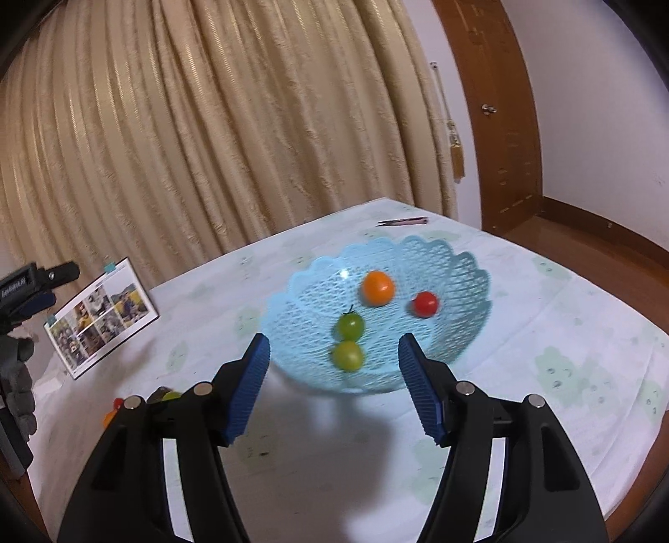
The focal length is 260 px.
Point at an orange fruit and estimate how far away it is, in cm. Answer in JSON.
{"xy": [377, 289], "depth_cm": 27.6}
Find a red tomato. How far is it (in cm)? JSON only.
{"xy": [426, 304], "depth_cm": 24.1}
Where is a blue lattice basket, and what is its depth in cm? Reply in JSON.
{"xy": [300, 317], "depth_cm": 27.1}
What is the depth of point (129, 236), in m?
0.703
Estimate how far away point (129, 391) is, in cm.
26.0
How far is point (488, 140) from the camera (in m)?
1.246
